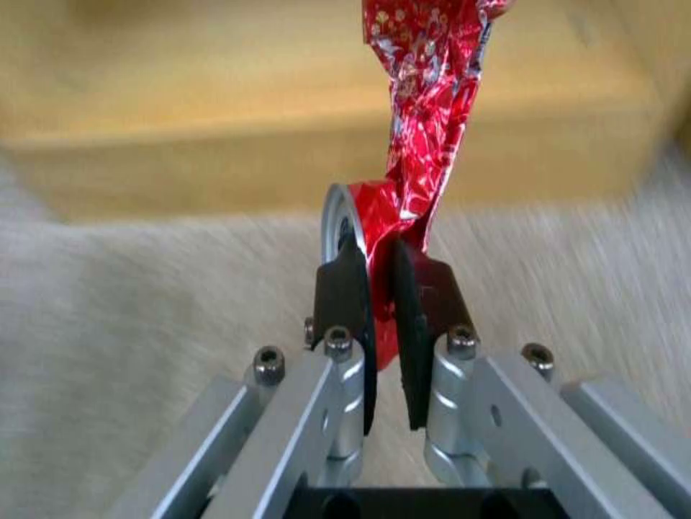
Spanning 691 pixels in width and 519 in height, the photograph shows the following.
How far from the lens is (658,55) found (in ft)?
0.936

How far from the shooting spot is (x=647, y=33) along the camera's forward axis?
294mm
